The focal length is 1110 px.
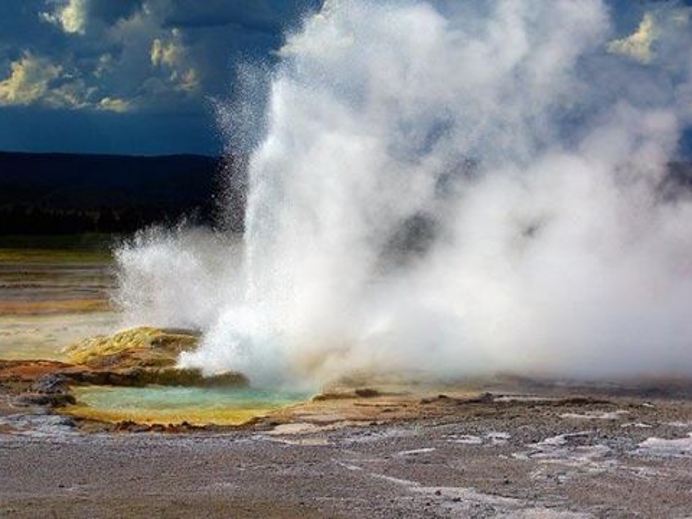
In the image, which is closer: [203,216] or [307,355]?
[307,355]

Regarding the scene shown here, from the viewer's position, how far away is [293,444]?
10330mm

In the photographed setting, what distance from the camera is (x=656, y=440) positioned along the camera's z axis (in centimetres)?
1041

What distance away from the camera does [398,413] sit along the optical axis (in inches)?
471

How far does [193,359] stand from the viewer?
15.3 m

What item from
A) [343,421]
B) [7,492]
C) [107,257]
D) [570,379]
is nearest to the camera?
[7,492]

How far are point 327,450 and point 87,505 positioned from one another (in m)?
2.72

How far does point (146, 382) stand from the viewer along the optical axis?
14.7 m

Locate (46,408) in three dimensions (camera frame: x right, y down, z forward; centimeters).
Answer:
(-333, 166, 1226)

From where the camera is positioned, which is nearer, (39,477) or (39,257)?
(39,477)

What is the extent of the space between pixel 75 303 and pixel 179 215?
46332 millimetres

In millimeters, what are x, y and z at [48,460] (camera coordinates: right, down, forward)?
(-2574, 1739, 9531)

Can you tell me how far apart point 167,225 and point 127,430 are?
56869mm

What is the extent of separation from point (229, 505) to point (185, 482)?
0.83m

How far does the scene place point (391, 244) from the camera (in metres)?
36.5

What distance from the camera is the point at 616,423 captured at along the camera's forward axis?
11247 mm

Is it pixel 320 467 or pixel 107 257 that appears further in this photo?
pixel 107 257

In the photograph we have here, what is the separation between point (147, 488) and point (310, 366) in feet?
22.9

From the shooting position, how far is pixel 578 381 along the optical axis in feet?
45.3

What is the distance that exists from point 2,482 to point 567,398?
653 cm

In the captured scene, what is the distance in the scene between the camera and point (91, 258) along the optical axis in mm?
48549

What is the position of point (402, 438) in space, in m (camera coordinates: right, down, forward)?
(0.54, 1.71, 10.56)

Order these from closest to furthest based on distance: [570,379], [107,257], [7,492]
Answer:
[7,492] < [570,379] < [107,257]
